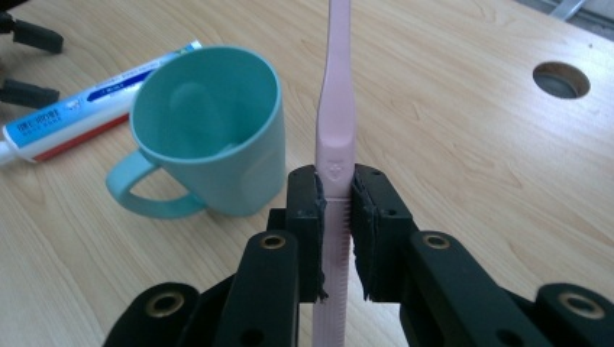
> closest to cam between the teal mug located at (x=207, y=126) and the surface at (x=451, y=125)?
teal mug located at (x=207, y=126)
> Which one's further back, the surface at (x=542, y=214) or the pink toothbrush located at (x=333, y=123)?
surface at (x=542, y=214)
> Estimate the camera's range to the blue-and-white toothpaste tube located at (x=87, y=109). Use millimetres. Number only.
275
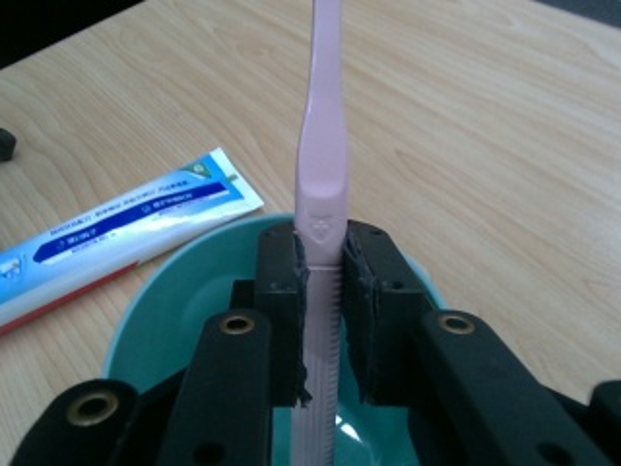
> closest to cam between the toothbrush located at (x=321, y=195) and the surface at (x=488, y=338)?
surface at (x=488, y=338)
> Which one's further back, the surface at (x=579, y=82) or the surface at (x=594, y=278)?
surface at (x=579, y=82)
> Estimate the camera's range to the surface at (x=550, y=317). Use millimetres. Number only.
206
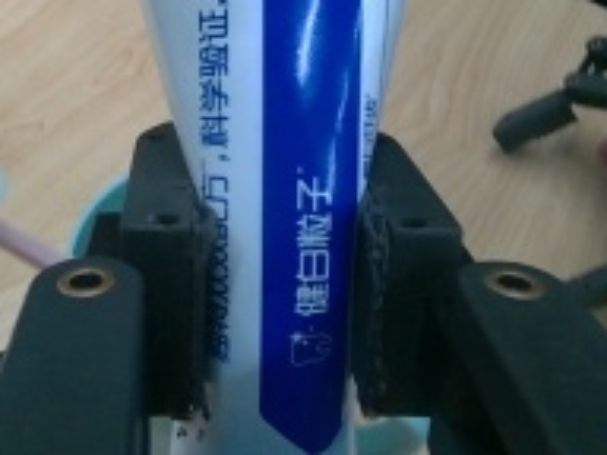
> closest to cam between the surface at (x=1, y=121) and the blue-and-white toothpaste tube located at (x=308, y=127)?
blue-and-white toothpaste tube located at (x=308, y=127)
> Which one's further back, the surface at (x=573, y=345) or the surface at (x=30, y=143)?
surface at (x=30, y=143)
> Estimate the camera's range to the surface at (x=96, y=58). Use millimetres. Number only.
370
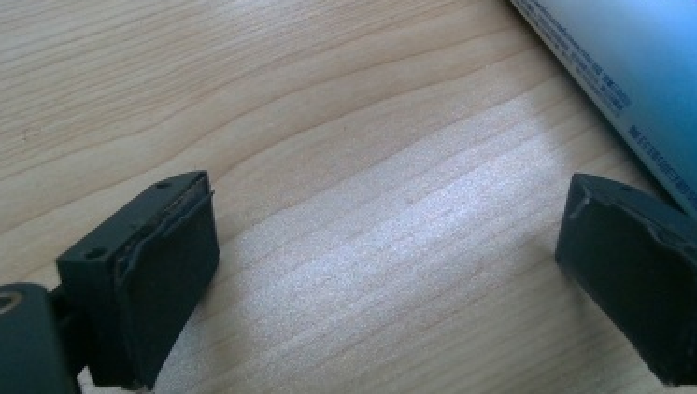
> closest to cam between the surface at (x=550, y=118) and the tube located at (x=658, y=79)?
tube located at (x=658, y=79)
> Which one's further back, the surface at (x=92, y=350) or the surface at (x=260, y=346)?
surface at (x=260, y=346)
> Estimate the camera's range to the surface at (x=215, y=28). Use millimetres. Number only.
135
